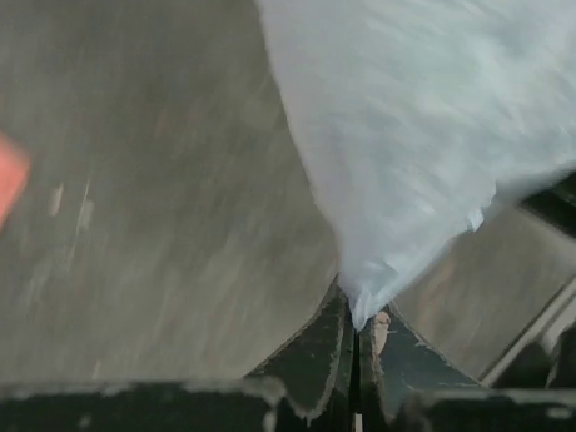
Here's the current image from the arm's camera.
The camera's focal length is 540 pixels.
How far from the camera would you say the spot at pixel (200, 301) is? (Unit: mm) About 486 millimetres.
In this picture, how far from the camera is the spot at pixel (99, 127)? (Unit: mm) About 520 millimetres.
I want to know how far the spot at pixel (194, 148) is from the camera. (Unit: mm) About 557 millimetres.
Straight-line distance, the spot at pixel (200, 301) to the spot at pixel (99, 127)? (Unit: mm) About 185 millimetres.
